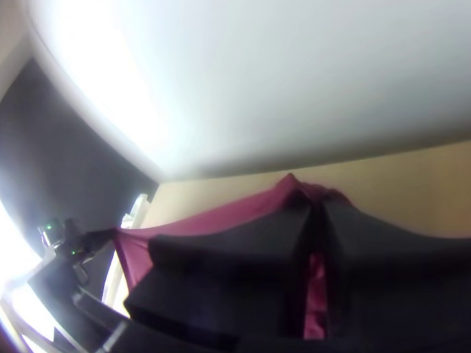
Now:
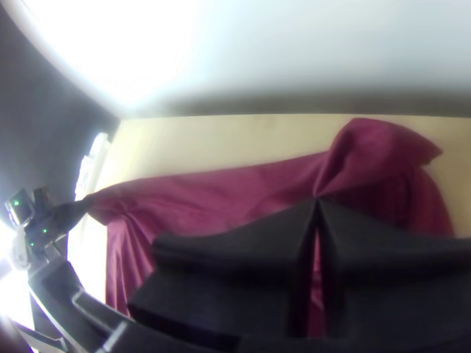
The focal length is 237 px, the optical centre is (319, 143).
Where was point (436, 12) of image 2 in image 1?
[393, 55]
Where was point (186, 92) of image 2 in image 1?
[215, 158]
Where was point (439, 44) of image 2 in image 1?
[408, 83]
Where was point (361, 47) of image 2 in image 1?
[344, 102]
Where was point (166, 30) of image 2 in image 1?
[189, 105]
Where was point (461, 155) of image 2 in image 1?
[422, 177]
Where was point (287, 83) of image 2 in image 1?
[295, 143]
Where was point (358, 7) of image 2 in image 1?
[329, 68]
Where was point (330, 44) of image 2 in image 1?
[319, 104]
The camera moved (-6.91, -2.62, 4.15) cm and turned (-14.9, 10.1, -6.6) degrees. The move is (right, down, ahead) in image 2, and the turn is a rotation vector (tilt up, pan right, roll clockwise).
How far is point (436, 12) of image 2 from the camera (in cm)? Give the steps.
Match in image 1: (393, 55)
Lens distortion: too large to triangulate
Estimated depth ~ 21.7 cm
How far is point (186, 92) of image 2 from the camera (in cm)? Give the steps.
Match in image 1: (215, 158)
Lens distortion: too large to triangulate
Estimated depth ~ 53.8 cm
